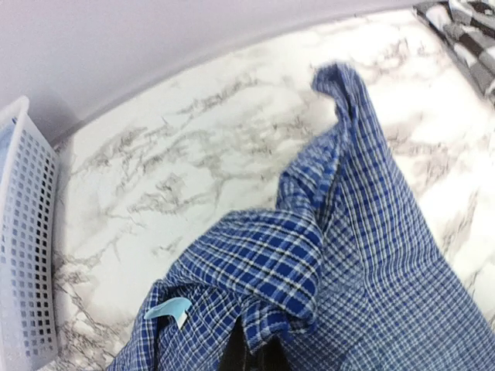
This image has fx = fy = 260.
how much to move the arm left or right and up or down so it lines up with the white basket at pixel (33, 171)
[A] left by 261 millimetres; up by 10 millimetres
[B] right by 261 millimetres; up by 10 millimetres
A
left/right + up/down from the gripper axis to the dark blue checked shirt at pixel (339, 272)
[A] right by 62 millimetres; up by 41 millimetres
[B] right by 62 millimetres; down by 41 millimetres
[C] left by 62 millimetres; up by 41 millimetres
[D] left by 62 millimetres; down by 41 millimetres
B
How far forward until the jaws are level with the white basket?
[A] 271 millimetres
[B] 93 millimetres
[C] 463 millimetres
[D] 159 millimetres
D
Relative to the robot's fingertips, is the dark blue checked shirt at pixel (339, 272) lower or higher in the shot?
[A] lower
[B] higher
B
